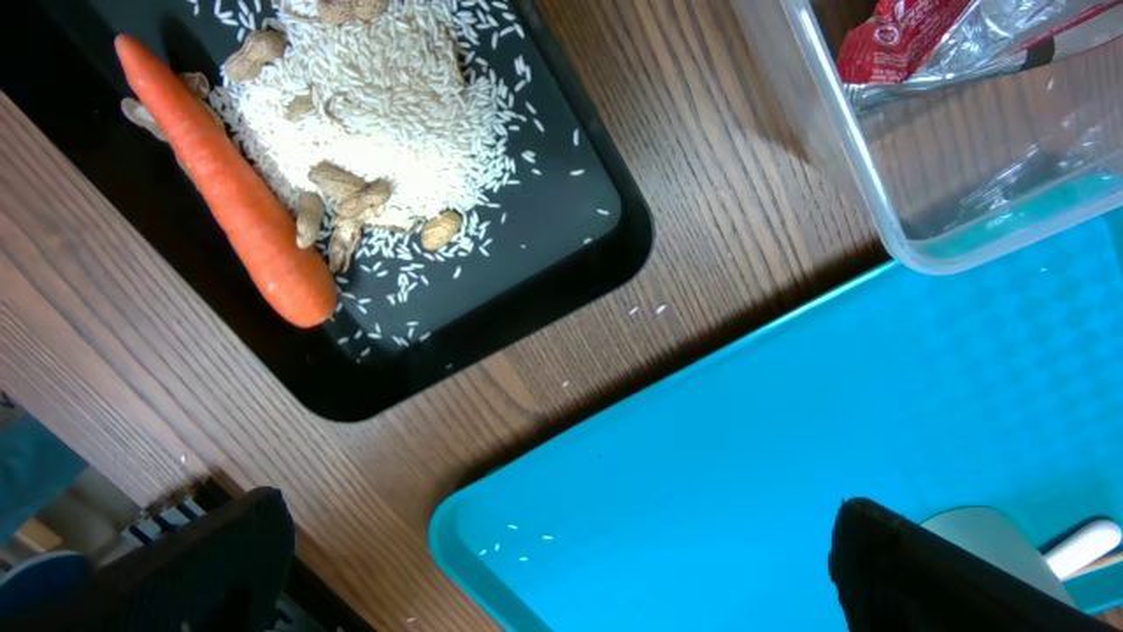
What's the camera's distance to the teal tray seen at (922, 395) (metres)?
0.311
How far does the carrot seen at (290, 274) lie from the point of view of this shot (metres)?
0.256
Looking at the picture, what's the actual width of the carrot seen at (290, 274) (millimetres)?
23
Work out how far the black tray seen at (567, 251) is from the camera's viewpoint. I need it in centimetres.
27.9
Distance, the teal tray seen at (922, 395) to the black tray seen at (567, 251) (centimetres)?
21.2
